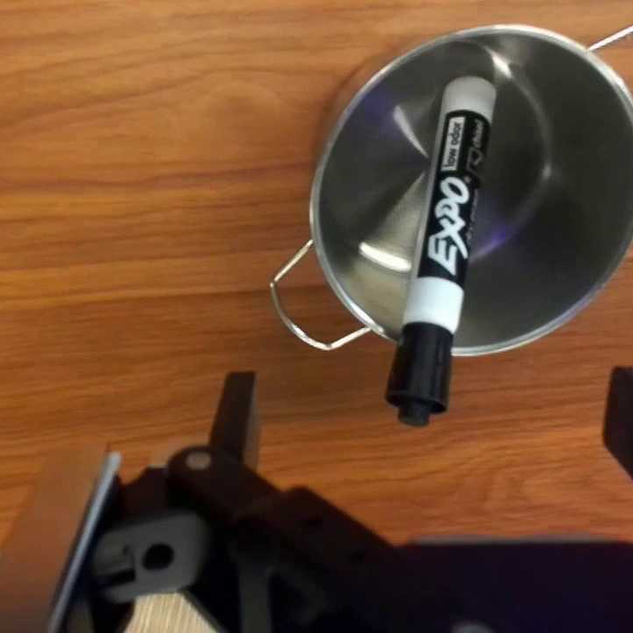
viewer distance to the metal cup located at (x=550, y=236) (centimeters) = 23
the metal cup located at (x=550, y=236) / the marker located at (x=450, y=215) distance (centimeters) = 4
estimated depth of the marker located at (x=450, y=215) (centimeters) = 21
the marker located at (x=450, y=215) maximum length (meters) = 0.12
